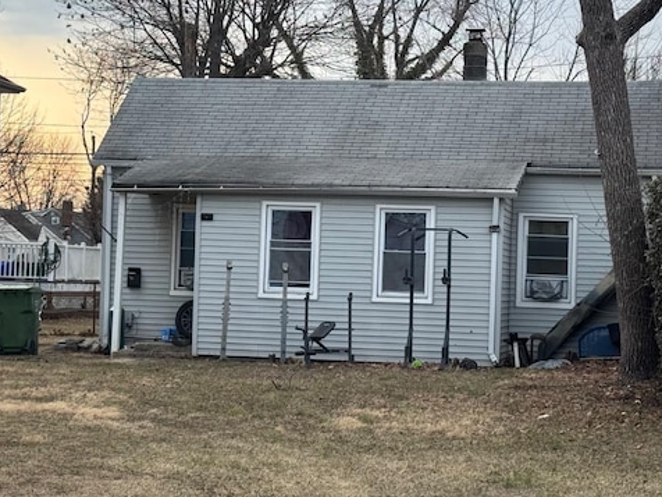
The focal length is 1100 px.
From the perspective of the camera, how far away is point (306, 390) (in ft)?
41.4

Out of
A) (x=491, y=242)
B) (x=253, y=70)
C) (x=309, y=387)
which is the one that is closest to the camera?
(x=309, y=387)

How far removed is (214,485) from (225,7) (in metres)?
24.9

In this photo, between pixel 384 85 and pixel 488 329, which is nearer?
pixel 488 329

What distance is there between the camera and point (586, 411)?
10.8 metres

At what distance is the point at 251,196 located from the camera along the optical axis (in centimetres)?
1646

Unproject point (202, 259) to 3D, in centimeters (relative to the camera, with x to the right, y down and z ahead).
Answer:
(-193, 17, 1656)

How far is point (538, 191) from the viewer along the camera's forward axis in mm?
17370

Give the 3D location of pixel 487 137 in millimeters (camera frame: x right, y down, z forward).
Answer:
(2583, -1837, 18084)

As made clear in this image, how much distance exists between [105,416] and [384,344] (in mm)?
6226

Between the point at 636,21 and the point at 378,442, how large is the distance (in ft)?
19.2

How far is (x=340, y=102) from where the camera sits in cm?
1949

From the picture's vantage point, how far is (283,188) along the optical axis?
1605cm

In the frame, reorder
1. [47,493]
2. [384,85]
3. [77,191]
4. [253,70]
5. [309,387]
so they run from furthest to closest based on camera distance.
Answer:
[77,191] > [253,70] > [384,85] > [309,387] > [47,493]

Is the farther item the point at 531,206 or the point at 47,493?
the point at 531,206

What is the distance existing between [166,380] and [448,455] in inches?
212

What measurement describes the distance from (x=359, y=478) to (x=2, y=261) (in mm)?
20102

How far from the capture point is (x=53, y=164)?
203ft

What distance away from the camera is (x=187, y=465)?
8289 millimetres

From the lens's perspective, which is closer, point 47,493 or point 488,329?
point 47,493

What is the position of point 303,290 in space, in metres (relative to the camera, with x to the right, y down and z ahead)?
(-0.40, 0.62, 16.42)

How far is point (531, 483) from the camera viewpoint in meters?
7.75

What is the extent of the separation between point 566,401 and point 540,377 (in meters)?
2.14
